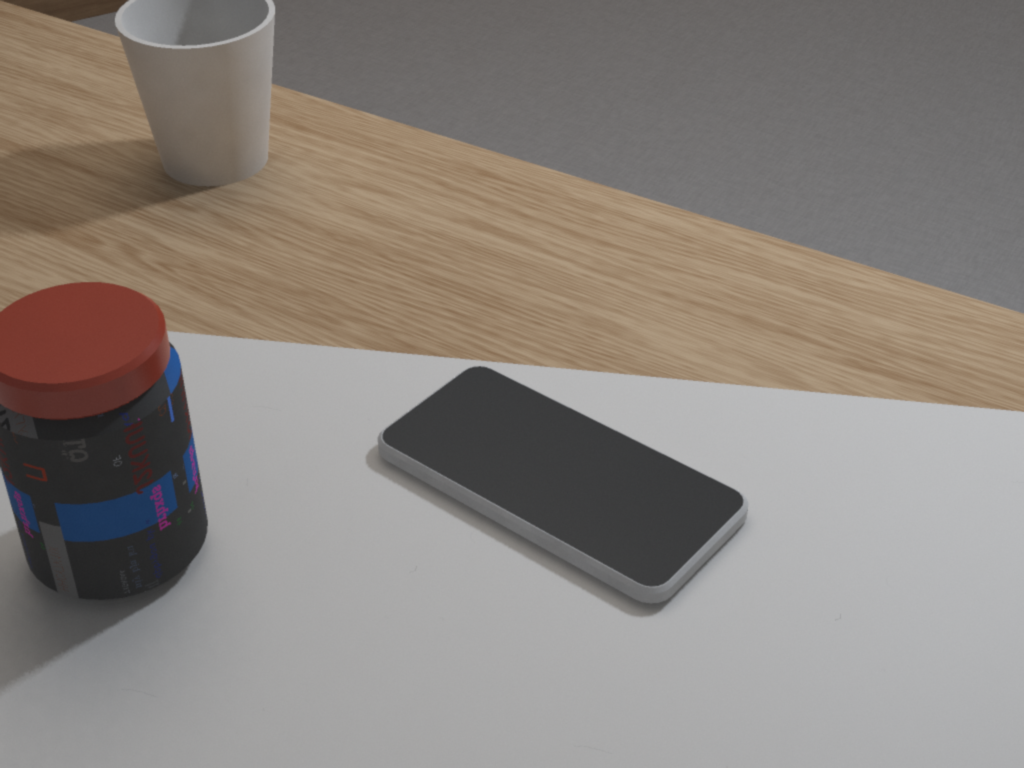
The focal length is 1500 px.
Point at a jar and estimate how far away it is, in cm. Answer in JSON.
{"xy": [97, 441], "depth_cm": 49.4}
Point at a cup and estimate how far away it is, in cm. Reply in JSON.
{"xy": [203, 83], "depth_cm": 73.0}
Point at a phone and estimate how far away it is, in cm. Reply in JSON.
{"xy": [566, 482], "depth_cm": 58.3}
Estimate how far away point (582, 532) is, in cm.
56.1
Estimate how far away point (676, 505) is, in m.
0.572
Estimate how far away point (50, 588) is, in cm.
54.1
